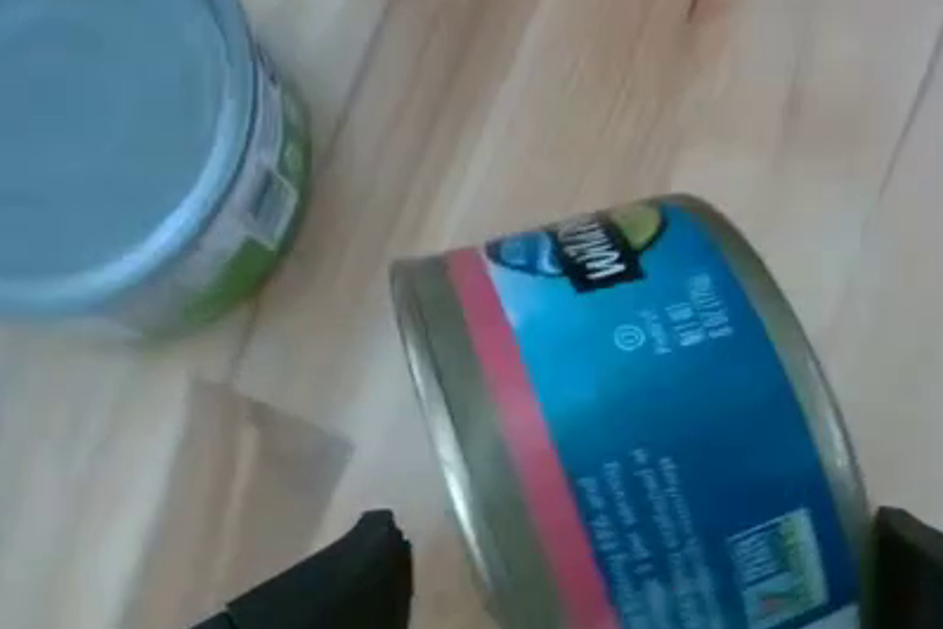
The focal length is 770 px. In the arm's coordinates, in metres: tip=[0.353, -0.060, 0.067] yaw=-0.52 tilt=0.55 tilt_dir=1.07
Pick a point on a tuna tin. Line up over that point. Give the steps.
Tuna tin: at (639, 433)
Where the gripper would land: (635, 552)
Gap right in the picture ≈ -0.001 m
Gap up in the picture ≈ 0.012 m
Picture right, in the arm's axes = (cos(yaw), sin(yaw)) = (cos(-0.52), sin(-0.52)) = (0.868, -0.497)
Picture up, in the arm's axes = (-sin(yaw), cos(yaw)) = (0.497, 0.868)
Move = gap right * picture right + gap up * picture up = -0.001 * (0.868, -0.497) + 0.012 * (0.497, 0.868) = (0.005, 0.011) m
Target = tip + move = (0.353, -0.060) + (0.005, 0.011) = (0.358, -0.049) m
Length of the move = sqrt(0.005^2 + 0.011^2) = 0.012 m
Lined up before moving (within 0.02 m)? 0.012 < 0.02, so yes
